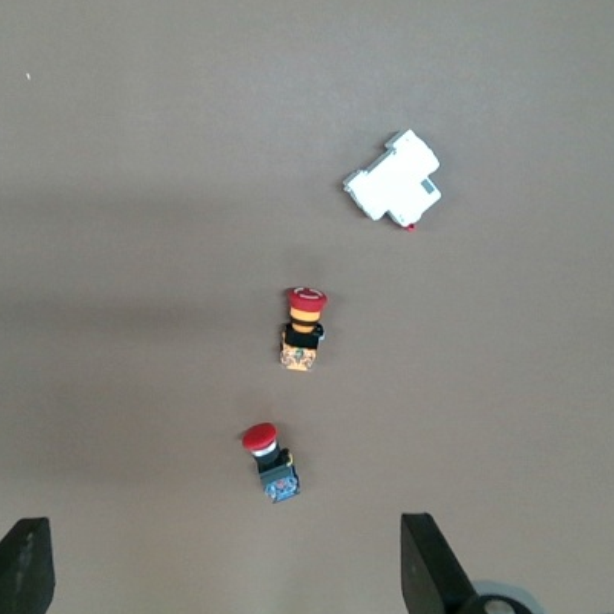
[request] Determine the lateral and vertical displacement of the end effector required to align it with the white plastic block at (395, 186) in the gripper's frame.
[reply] 13.1 cm to the right; 12.7 cm up
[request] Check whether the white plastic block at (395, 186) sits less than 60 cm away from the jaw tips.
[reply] Yes
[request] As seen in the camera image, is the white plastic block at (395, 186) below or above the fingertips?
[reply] Above
